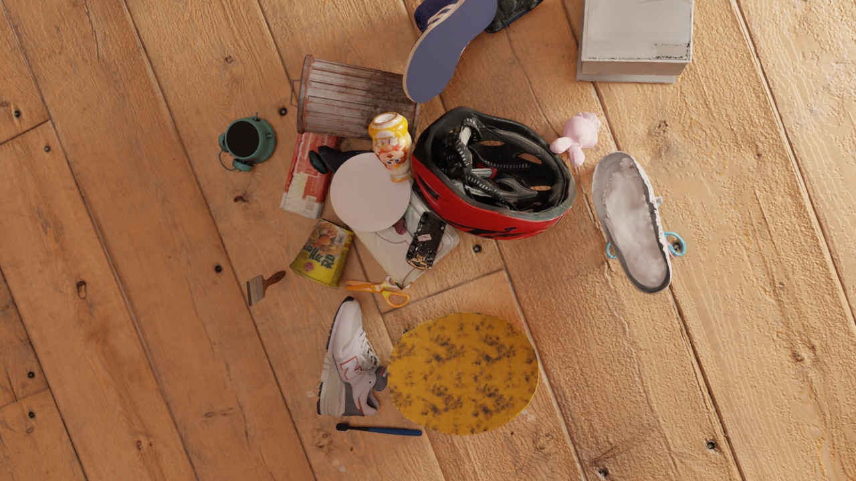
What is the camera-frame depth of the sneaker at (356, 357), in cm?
113.3
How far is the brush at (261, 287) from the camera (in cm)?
111.6
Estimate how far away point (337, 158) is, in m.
1.077
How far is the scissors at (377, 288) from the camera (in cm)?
114.5
